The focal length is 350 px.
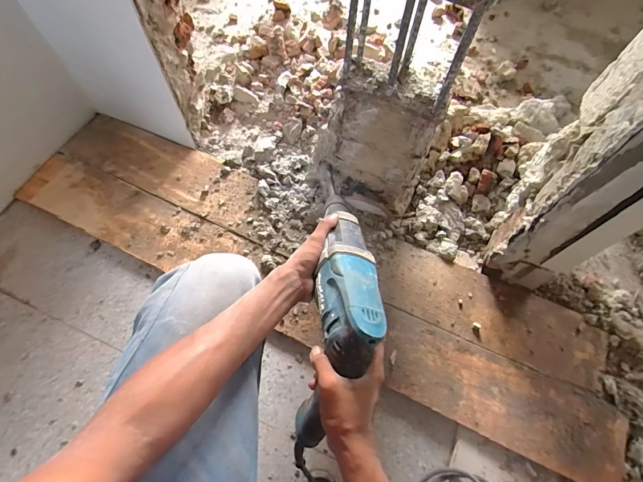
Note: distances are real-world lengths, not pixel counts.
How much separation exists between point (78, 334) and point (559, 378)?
938 mm

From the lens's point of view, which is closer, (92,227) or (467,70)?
(92,227)

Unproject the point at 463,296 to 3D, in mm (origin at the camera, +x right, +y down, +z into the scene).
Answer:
(297, 117, 734)

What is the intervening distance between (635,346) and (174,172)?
1046mm

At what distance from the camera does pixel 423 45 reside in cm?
110.6

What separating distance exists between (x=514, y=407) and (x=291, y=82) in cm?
90.9

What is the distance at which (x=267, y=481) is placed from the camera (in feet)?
1.981

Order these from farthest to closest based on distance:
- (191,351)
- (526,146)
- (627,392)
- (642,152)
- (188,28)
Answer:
(526,146), (188,28), (627,392), (642,152), (191,351)

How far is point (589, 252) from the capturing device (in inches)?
22.66

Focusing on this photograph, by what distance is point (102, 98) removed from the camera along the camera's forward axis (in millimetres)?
874

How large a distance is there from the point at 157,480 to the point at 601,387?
750 mm

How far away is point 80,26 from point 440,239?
92.2 centimetres

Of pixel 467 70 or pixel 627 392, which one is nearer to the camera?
pixel 627 392

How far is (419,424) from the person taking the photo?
25.65 inches

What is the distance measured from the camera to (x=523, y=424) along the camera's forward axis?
2.028 ft

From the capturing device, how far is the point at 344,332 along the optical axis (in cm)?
39.0

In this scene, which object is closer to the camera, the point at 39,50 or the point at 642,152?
the point at 642,152

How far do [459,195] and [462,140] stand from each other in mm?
136

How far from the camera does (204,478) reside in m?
0.365

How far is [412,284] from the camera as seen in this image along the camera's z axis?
74.3 centimetres

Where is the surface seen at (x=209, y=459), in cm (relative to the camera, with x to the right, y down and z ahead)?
(-12.0, 23.5, 37.5)

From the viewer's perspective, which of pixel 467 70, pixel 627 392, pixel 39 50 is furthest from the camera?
pixel 39 50

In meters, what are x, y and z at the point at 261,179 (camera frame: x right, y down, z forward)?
(-0.143, -0.149, 0.840)
